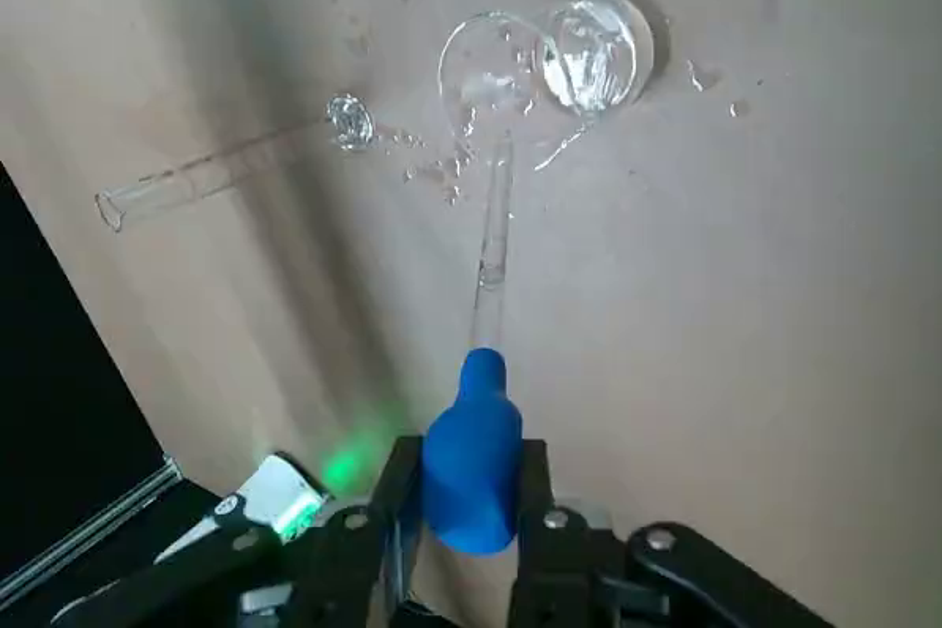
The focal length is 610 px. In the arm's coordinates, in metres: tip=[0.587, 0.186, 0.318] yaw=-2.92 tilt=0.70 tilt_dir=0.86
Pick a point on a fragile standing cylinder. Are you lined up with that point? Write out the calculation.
Fragile standing cylinder: at (223, 169)
Going straight down, the gripper lands at: (774, 132)
Offset right in the image ≈ -0.383 m
Offset up in the image ≈ -0.056 m
Image right, in the arm's axes = (cos(yaw), sin(yaw)) = (cos(-2.92), sin(-2.92)) = (-0.976, -0.220)
Image up, in the arm's axes = (-sin(yaw), cos(yaw)) = (0.220, -0.976)
Move = offset right · image right + offset up · image up = -0.383 · (-0.976, -0.220) + (-0.056) · (0.220, -0.976) = (0.361, 0.139) m
New position = tip + move = (0.587, 0.186) + (0.361, 0.139) = (0.948, 0.325) m
Distance to move = √(0.361² + 0.139²) = 0.387 m
Lined up (within 0.02 m)? 0.387 ≥ 0.02, so no
